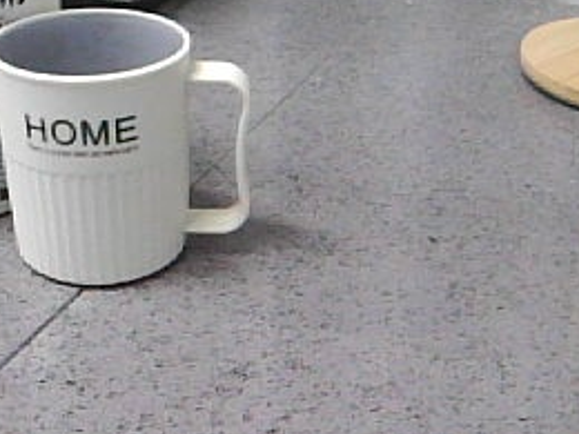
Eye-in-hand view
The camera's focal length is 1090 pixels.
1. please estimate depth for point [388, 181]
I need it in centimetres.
55.6 cm
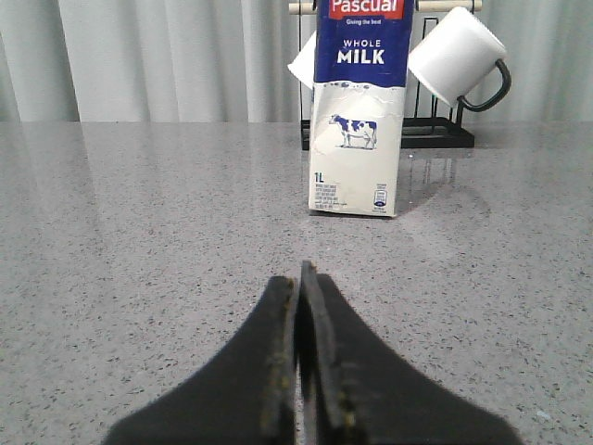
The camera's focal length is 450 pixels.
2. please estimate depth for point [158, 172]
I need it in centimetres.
52.0 cm
